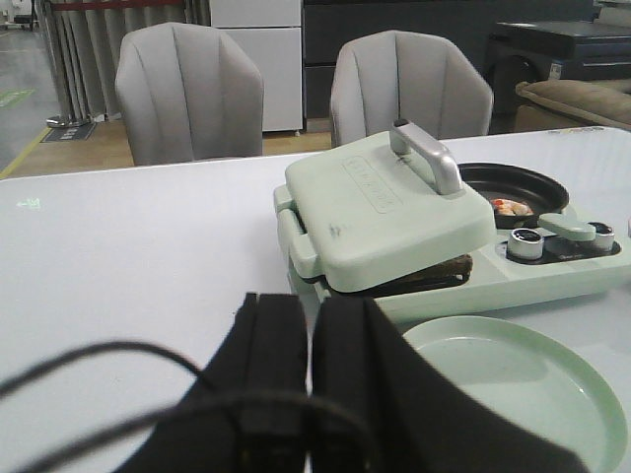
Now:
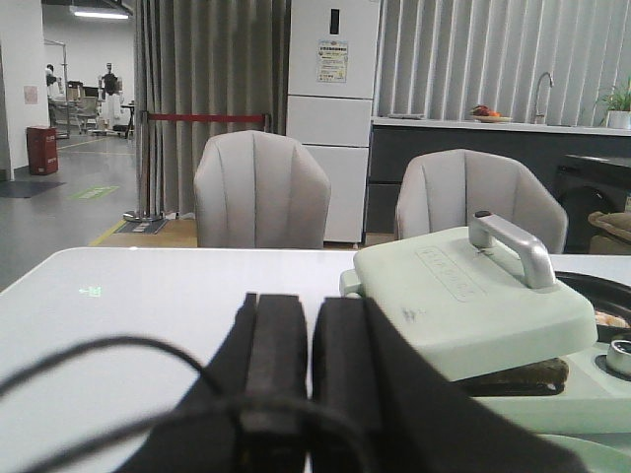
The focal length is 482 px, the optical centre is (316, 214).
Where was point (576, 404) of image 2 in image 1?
[478, 290]
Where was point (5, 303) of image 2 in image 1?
out of view
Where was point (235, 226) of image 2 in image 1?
[168, 131]
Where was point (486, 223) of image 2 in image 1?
[403, 132]
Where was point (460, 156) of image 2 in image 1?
[391, 38]
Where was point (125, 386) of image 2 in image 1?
[80, 321]
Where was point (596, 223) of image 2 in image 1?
[522, 93]
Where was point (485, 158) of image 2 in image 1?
[415, 38]
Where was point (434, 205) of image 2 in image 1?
[367, 93]
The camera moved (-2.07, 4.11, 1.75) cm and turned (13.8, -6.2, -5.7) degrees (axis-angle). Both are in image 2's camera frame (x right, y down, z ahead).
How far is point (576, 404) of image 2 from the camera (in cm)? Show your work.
In image 1: (478, 290)
Lens distortion: small
Without the rotation = (478, 290) rotated by (-13.8, 6.2, 5.7) degrees = (538, 444)
Parallax in y = 444 - 404 = 40 px
Pixels from centre = 444 - 214 = 230 px
Depth = (focal length × move down - pixels from centre × move ahead) / parallax = (482 × 4.11 - 230 × 1.75) / 40 = (1981.02 - 402.5) / 40 = 1578.52 / 40 = 39.5 cm
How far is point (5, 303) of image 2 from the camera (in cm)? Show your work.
In image 1: out of view, so can't triangulate
Estimated depth ≈ 64.4 cm
